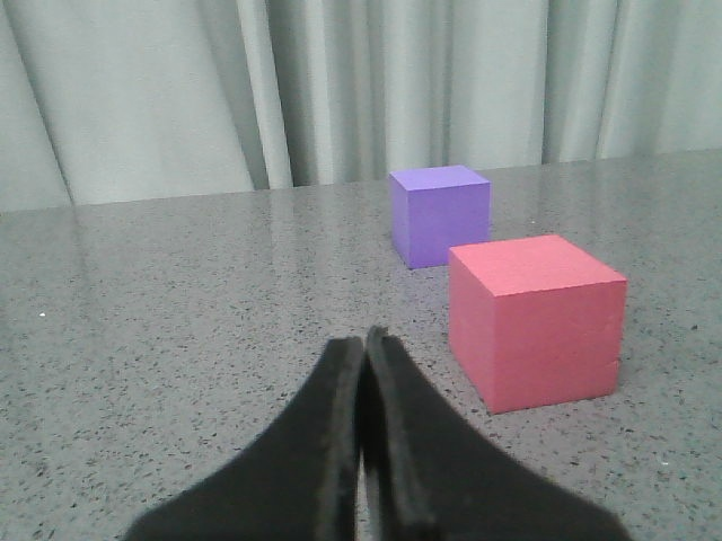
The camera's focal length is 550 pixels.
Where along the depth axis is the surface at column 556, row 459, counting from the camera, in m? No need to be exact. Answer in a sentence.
The surface at column 556, row 459 appears at a camera distance of 0.22m.
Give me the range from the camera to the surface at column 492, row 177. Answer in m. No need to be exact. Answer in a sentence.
In camera coordinates, the surface at column 492, row 177 has a depth of 0.63m.
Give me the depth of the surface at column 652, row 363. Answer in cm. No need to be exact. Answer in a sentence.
In camera coordinates, the surface at column 652, row 363 has a depth of 28cm.
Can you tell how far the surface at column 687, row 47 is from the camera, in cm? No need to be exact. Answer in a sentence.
From where the picture was taken, the surface at column 687, row 47 is about 67cm away.
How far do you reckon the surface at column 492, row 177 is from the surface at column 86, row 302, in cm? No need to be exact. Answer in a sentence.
The distance separating the surface at column 492, row 177 and the surface at column 86, row 302 is roughly 44cm.
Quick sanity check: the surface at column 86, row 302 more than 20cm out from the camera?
Yes.
